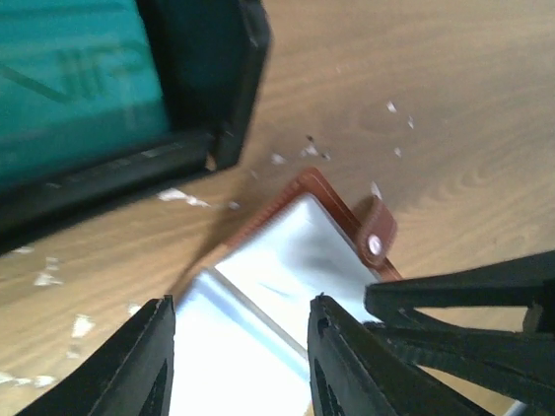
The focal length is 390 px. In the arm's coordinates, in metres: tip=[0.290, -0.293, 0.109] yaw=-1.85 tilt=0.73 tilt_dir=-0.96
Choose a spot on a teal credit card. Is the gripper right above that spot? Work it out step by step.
Teal credit card: at (40, 80)
Where the gripper would land: (139, 277)
Error right in the picture ≈ -0.044 m
Error up in the picture ≈ 0.079 m
Picture right, in the arm's axes = (cos(yaw), sin(yaw)) = (cos(-1.85), sin(-1.85)) = (-0.276, -0.961)
Picture up, in the arm's axes = (-sin(yaw), cos(yaw)) = (0.961, -0.276)
Move = error right × picture right + error up × picture up = -0.044 × (-0.276, -0.961) + 0.079 × (0.961, -0.276) = (0.088, 0.020) m
Goal = tip + move = (0.290, -0.293) + (0.088, 0.020) = (0.378, -0.273) m
Length of the move = √(0.088² + 0.020²) = 0.090 m
Lined up (within 0.02 m)? 0.090 ≥ 0.02, so no
